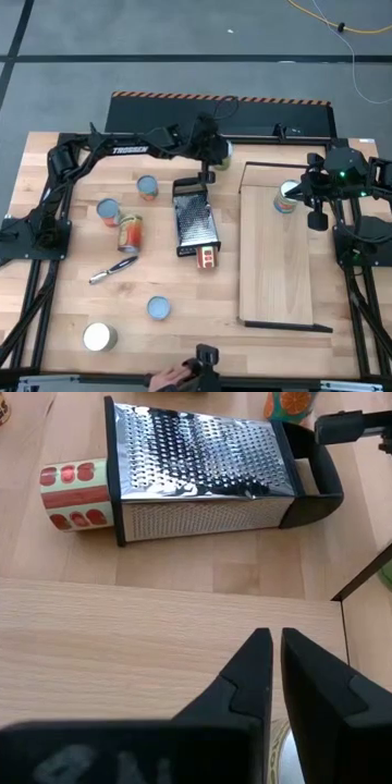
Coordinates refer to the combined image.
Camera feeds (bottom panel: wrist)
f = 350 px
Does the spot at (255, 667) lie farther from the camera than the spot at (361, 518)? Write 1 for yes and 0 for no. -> 0
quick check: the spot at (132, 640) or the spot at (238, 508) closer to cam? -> The spot at (132, 640) is nearer the lens.
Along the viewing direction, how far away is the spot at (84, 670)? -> 0.271 m, roughly.
